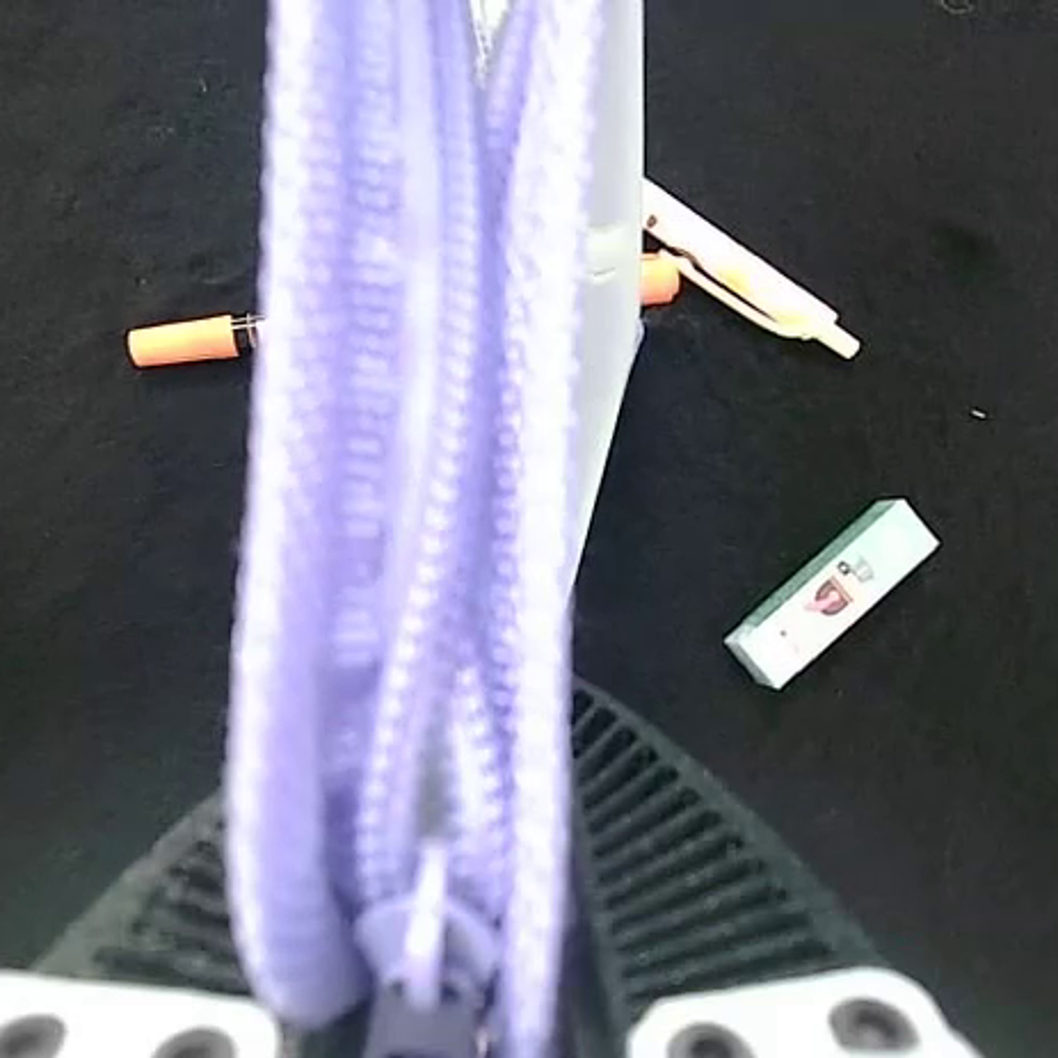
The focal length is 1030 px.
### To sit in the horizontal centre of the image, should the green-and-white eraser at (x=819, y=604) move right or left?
left

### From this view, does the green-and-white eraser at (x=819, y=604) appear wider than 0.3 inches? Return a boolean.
True

